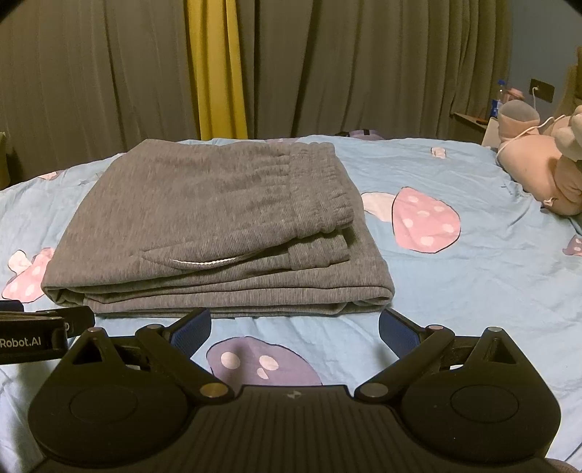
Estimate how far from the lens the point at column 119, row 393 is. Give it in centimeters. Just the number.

4.8

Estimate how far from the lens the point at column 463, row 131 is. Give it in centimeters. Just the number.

106.3

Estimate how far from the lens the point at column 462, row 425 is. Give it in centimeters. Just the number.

3.9

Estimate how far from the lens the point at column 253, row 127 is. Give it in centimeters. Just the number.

112.1

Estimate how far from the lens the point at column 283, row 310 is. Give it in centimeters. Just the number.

19.3

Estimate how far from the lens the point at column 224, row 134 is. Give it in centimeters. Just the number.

107.2

